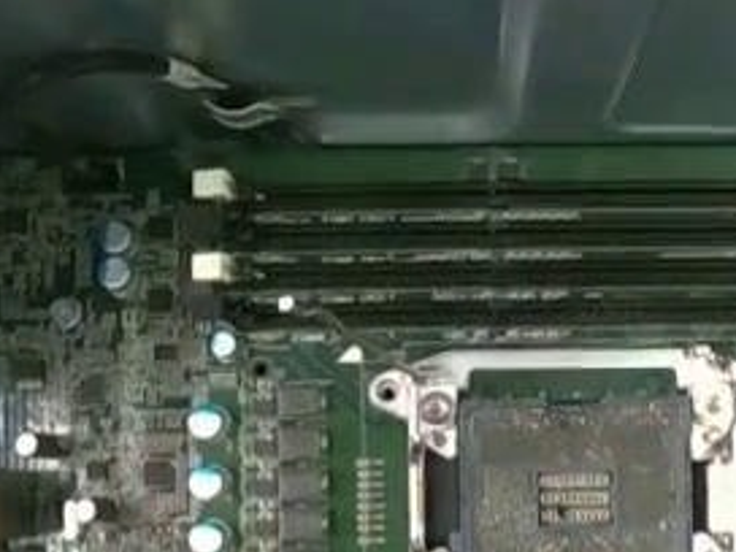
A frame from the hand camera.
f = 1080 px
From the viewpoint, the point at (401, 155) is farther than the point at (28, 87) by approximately 42 millimetres.
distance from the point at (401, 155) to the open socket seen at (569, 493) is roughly 97 millimetres
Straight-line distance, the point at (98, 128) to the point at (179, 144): 22 millimetres.
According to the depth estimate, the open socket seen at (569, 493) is 263 millimetres from the camera.
